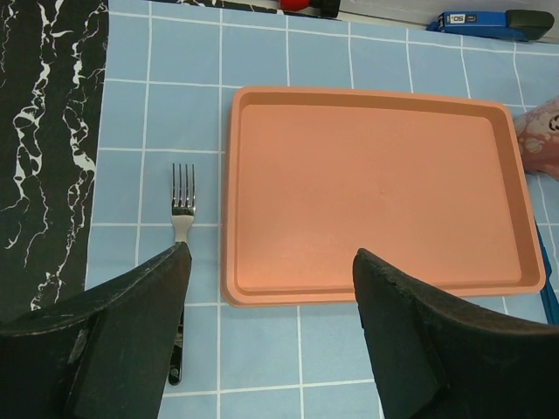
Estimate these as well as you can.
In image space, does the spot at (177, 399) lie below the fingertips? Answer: Yes
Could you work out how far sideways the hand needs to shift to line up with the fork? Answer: Left 9.3 centimetres
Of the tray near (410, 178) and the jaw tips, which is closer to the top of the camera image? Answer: The tray near (410, 178)
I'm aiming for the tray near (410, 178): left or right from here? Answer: Right
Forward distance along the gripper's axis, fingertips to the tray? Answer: Approximately 20.1 centimetres
